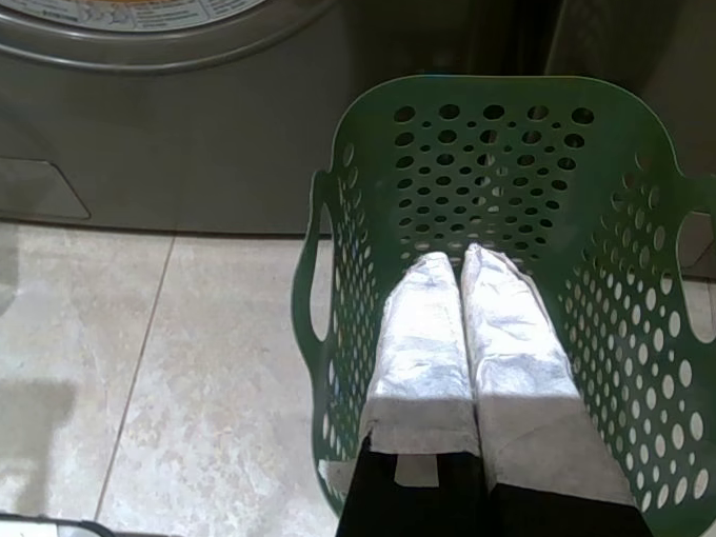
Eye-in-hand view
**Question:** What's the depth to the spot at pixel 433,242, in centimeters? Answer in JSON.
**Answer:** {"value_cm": 75.7}

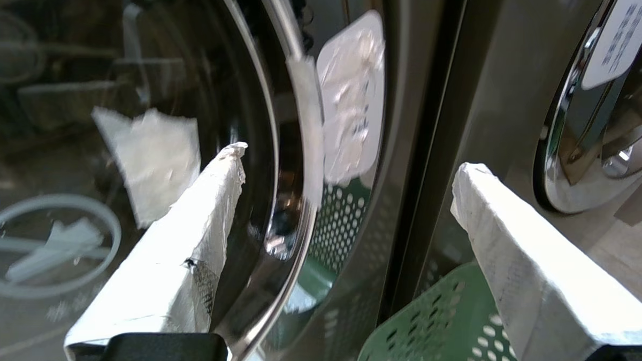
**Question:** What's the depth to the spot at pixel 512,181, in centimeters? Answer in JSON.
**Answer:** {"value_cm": 35.9}

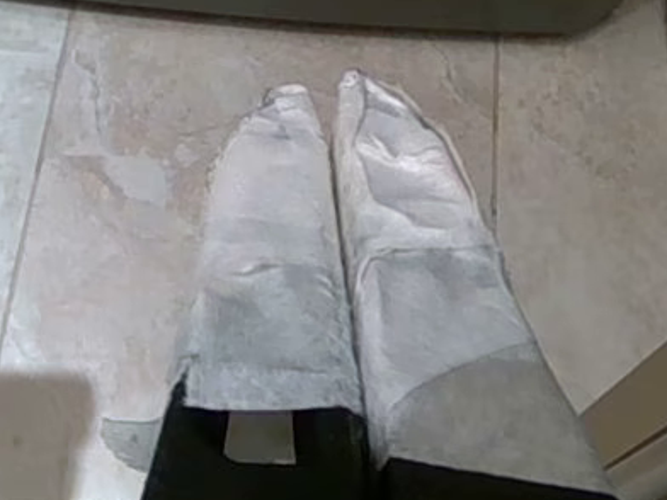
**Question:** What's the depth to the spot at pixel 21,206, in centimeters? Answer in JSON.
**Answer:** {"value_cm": 77.2}

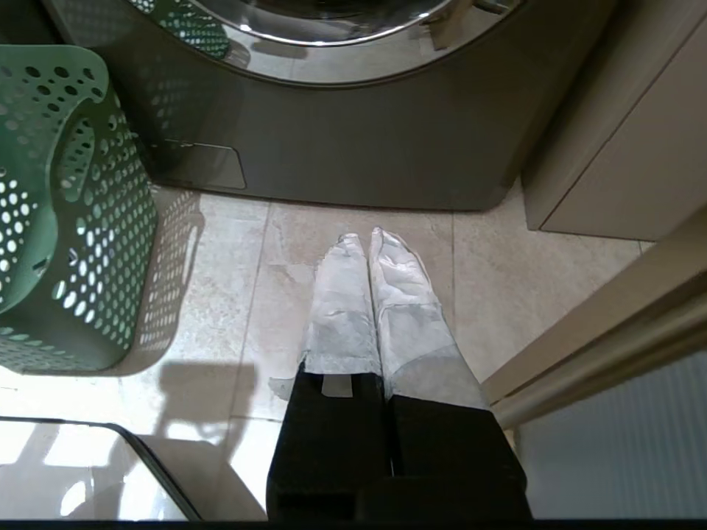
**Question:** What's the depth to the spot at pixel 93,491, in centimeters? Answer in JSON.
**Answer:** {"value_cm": 41.5}

